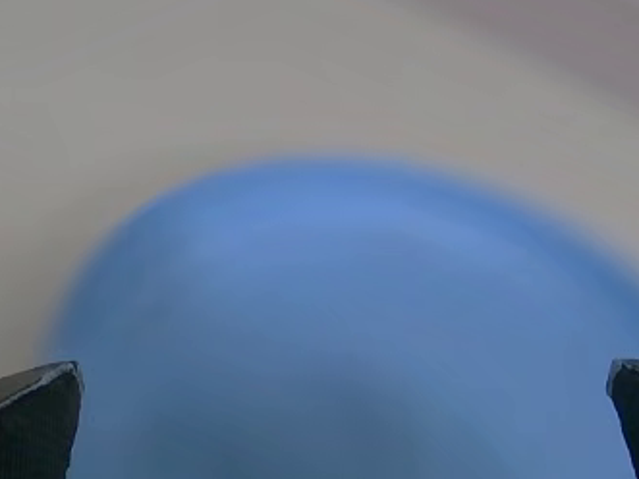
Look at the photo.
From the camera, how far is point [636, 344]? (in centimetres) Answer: 22.7 cm
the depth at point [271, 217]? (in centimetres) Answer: 22.5 cm
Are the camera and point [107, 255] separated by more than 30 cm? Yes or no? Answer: No
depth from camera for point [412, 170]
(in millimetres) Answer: 248 mm
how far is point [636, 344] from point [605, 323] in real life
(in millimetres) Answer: 11 mm
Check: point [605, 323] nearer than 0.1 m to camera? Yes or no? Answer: No
